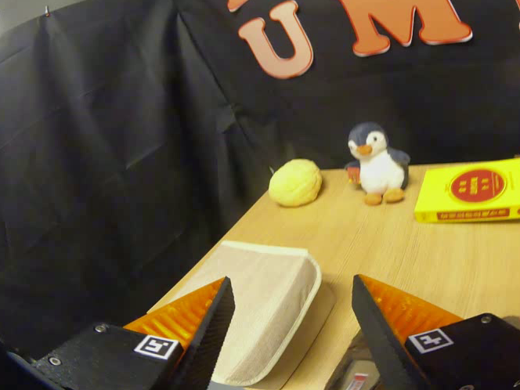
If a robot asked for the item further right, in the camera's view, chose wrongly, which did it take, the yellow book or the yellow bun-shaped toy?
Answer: the yellow bun-shaped toy
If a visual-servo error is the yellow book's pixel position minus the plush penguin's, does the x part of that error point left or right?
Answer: right
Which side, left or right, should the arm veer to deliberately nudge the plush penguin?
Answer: right
